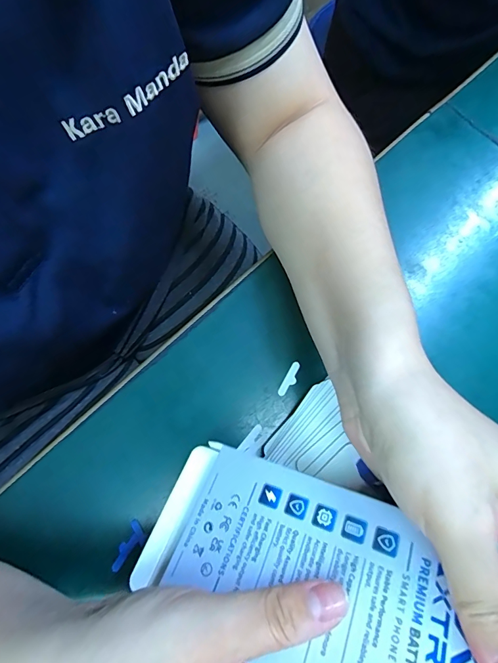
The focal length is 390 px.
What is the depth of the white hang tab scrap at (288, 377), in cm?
27.8
